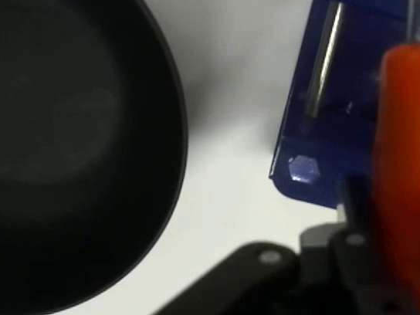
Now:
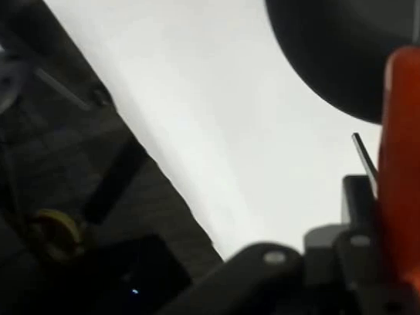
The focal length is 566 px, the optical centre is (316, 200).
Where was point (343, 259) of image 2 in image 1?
on the gripper
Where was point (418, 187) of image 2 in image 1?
moved
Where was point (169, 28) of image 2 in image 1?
out of view
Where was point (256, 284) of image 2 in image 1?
on the gripper
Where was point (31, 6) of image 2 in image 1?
out of view
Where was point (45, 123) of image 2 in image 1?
out of view
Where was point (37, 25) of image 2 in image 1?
out of view
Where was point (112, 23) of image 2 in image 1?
out of view
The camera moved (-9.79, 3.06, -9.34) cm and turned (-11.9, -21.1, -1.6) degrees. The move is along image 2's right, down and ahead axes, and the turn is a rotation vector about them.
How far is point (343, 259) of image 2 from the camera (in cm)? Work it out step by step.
Same point in image 1: it moves with the camera, so can't triangulate
Depth by eye ≈ 11.8 cm
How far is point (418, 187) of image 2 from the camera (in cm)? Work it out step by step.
Same point in image 1: it moved, so can't triangulate
Depth by eye ≈ 14.3 cm
